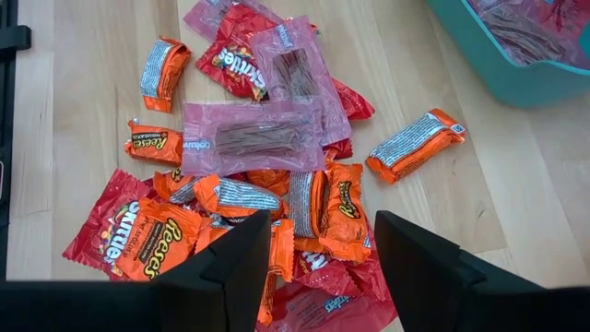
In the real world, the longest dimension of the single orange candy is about 7.9 cm.
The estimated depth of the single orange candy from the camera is 22.7 cm.
